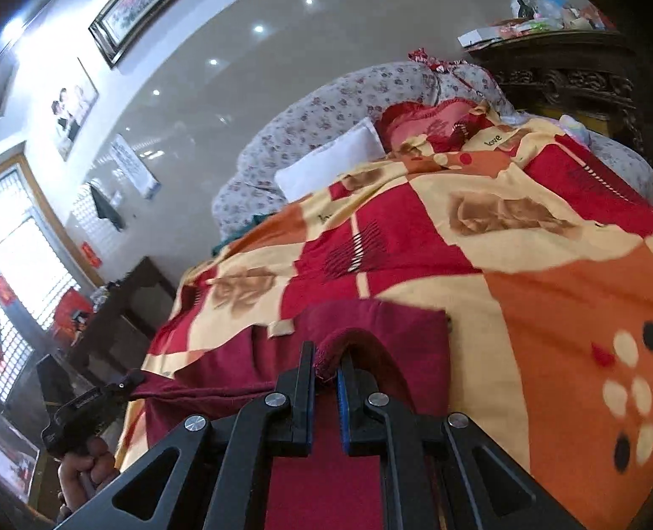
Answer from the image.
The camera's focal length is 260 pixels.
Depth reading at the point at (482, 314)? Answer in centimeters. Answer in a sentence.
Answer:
The camera sees the point at (482, 314) at a depth of 20.1 cm.
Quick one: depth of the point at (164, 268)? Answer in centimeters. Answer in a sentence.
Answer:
Judging by eye, the point at (164, 268) is 170.2 cm from the camera.
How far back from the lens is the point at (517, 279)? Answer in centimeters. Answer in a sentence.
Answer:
Along the camera's viewing axis, the point at (517, 279) is 20.5 cm out.
